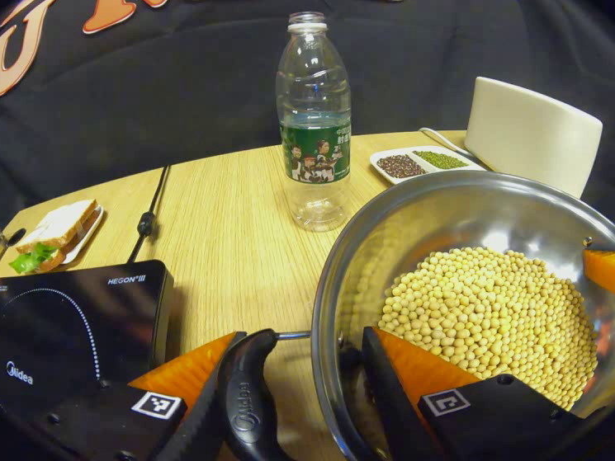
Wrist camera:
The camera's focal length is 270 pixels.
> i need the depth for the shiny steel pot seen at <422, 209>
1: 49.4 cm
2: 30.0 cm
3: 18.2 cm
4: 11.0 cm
3: 18.2 cm
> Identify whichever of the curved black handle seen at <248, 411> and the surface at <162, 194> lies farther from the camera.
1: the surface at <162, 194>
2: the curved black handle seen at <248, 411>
1: the surface at <162, 194>
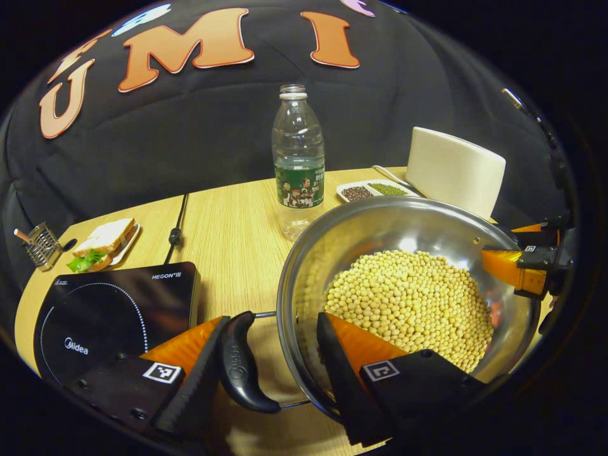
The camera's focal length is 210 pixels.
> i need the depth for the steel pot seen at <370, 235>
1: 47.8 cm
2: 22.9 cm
2: 22.9 cm
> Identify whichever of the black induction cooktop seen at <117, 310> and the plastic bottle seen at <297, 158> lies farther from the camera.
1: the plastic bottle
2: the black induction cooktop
1: the plastic bottle
